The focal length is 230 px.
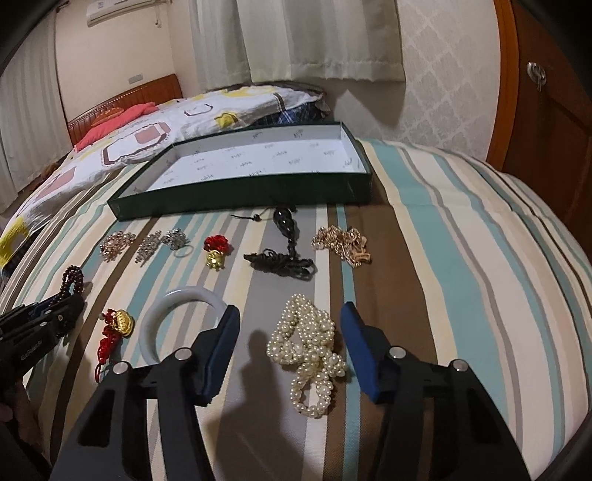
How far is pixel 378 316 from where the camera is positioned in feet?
0.43

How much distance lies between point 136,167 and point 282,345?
0.52m

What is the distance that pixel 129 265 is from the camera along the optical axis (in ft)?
0.60

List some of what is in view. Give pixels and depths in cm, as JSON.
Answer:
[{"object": "wooden headboard", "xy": [161, 90], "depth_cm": 173.3}]

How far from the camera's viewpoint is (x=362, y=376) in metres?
0.07

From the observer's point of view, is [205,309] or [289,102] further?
[289,102]

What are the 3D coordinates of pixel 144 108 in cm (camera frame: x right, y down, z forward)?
(-132.3, -132.5, 143.1)

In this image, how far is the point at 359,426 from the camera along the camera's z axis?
0.09 metres

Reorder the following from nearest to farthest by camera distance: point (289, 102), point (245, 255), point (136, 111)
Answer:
1. point (245, 255)
2. point (289, 102)
3. point (136, 111)

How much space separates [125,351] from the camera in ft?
0.40

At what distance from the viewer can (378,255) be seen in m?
0.17

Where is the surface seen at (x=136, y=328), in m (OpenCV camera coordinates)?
(-0.114, 0.056, 0.135)

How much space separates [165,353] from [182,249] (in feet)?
0.33

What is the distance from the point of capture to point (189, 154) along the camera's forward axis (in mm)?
380

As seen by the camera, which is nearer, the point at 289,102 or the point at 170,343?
the point at 170,343

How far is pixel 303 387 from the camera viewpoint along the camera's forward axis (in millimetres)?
104

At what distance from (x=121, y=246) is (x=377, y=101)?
89.2cm

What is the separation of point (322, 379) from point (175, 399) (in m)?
0.08
